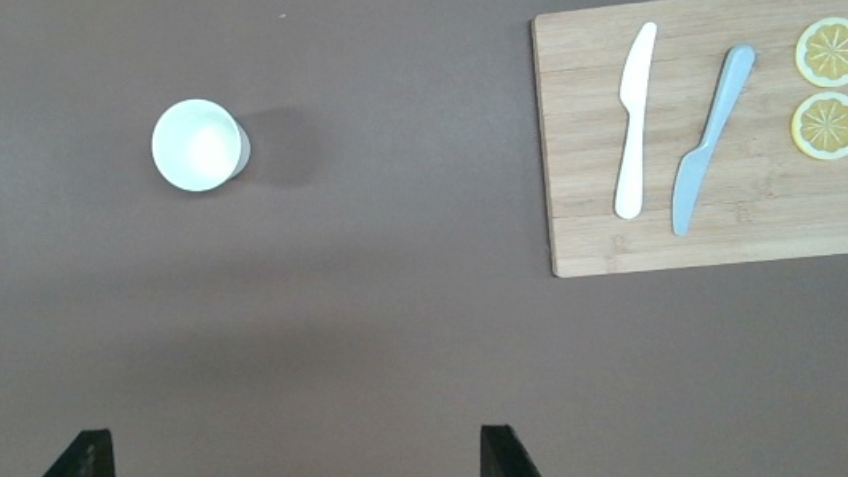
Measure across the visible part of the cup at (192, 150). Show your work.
True size ≈ 7.7 cm
Edges: (165, 178), (229, 115)
Size in the image = √((229 - 165)² + (178 - 115)²) = 90 px
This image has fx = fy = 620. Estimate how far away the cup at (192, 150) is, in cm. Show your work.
Distance from the camera = focal length · true size / size in the image = 620 · 7.7 / 90 = 53.0 cm
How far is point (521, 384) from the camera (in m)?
0.589
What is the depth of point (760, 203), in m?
0.549
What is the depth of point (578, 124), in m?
0.558
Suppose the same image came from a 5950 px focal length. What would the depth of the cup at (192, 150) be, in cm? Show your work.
Distance from the camera = focal length · true size / size in the image = 5950 · 7.7 / 90 = 509.1 cm
